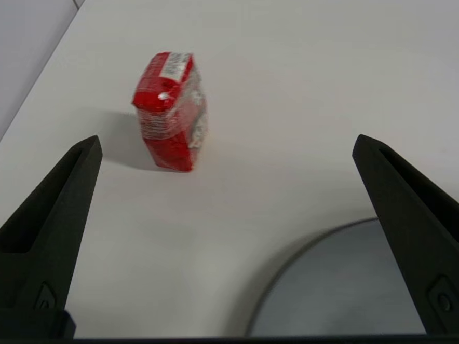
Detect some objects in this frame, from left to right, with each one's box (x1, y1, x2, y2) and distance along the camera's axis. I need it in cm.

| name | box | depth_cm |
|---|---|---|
| red package | [132, 52, 207, 171] | 20.4 |
| gray round plate | [248, 219, 425, 336] | 22.3 |

